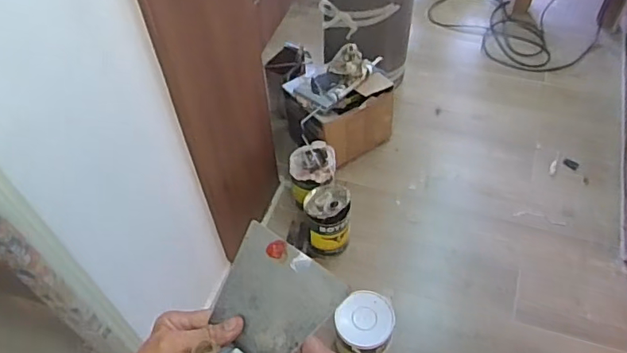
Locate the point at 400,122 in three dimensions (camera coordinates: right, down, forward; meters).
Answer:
(0.378, -0.231, 2.248)

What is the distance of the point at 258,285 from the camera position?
0.45 m

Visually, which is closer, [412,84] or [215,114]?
[215,114]

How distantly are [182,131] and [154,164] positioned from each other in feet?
0.34

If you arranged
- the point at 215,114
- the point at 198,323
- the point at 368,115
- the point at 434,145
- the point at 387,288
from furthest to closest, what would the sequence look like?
the point at 434,145
the point at 368,115
the point at 387,288
the point at 215,114
the point at 198,323

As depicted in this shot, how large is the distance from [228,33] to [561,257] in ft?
4.20

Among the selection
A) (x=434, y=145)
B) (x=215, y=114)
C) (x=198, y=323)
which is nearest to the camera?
(x=198, y=323)

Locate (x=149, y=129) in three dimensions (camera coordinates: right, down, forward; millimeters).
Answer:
(-364, -101, 1181)

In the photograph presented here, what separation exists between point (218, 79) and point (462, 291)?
3.369 feet

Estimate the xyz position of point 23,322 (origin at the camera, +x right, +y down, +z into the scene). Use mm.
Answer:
(-911, 460, 1629)

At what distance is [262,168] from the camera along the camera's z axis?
5.826ft

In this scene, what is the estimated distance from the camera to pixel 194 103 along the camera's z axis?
49.09 inches

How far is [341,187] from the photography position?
168.1 cm

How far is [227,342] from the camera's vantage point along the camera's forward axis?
0.43 meters

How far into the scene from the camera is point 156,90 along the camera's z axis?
113.0 cm

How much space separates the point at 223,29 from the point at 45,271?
0.68 m

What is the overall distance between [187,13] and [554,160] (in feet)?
4.95

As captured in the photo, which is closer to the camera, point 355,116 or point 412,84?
point 355,116

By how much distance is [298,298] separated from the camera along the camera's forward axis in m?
0.43

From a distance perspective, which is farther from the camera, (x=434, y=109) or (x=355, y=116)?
(x=434, y=109)

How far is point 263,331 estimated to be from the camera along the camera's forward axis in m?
0.43

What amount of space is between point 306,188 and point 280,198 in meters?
0.21

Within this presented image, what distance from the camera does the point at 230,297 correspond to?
0.45 m
